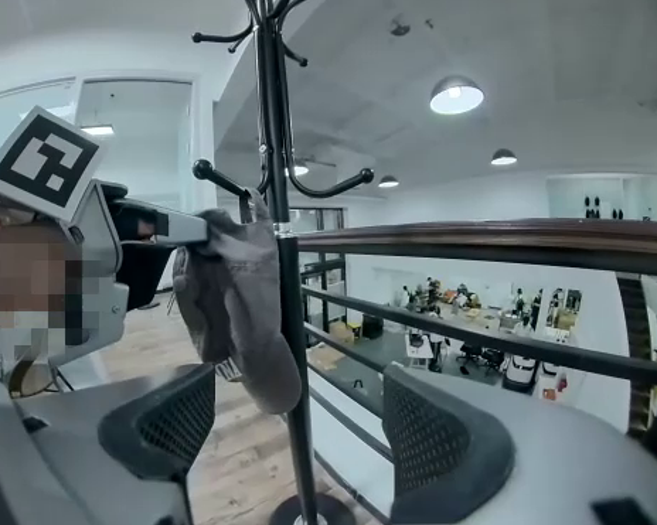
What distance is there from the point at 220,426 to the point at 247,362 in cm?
113.4

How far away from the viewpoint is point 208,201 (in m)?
1.351

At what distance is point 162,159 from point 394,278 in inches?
276.70

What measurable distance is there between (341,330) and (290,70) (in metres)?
6.270

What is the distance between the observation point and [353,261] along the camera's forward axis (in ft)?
22.685

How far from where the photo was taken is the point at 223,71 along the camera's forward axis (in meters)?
1.209

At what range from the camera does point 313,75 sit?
8.089ft

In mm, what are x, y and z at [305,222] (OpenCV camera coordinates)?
(-645, -1126, 5972)

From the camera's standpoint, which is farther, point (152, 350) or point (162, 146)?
point (162, 146)

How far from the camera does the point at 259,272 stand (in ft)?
0.705

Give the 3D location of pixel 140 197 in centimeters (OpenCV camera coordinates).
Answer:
(-328.0, -118.7, 283.5)

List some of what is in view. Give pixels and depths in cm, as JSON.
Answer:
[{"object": "cap", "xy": [242, 304], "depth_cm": 19.8}, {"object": "pole", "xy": [293, 312], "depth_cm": 31.2}]

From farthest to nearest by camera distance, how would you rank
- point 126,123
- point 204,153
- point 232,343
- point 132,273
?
point 126,123 > point 204,153 > point 232,343 > point 132,273

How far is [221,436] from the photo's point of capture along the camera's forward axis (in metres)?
0.813

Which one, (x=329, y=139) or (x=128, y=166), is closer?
(x=128, y=166)

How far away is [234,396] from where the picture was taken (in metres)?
1.118

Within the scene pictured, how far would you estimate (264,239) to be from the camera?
236mm

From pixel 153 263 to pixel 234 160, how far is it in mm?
4973
